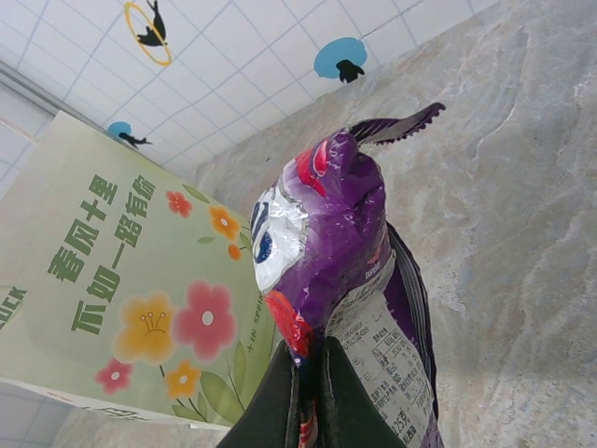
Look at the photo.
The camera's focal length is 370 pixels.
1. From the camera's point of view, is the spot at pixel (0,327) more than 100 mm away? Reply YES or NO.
YES
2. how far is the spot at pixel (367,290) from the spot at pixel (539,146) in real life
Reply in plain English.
Just about 275 mm.
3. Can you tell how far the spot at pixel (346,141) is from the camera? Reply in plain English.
80 mm.
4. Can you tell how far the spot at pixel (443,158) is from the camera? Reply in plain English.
The depth is 357 mm.
